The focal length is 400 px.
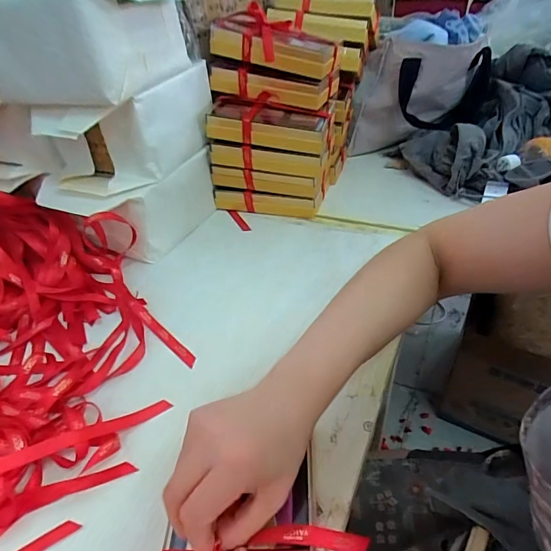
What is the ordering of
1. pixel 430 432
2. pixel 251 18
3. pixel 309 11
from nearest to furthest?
pixel 251 18
pixel 309 11
pixel 430 432

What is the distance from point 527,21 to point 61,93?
831 mm

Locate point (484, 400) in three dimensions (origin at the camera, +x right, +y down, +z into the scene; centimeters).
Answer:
(51.6, 30.9, 97.7)

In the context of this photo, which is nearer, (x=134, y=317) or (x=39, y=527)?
(x=39, y=527)

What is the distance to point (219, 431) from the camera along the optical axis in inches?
10.00

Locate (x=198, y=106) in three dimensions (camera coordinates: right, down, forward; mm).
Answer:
(-109, -239, 575)

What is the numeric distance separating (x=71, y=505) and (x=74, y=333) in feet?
0.670

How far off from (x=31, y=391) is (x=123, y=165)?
11.44 inches

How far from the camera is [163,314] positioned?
1.636 ft

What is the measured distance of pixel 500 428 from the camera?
3.300 feet

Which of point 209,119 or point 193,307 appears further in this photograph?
point 209,119

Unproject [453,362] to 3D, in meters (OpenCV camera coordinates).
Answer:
(0.433, 0.211, 0.970)

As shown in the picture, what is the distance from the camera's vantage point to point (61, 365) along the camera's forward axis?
448 millimetres

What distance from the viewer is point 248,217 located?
0.653m

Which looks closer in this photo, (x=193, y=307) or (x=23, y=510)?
(x=23, y=510)

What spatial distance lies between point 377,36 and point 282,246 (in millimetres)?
470

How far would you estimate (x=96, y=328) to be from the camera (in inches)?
19.31

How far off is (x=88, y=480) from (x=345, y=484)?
8.71 inches

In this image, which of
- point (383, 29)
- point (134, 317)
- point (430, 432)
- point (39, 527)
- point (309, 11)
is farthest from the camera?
point (430, 432)

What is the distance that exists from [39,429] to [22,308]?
0.607ft

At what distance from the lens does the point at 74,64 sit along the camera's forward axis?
0.428 metres

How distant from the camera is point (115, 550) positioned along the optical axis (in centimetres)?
31.2

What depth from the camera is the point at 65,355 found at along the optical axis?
46.4 centimetres
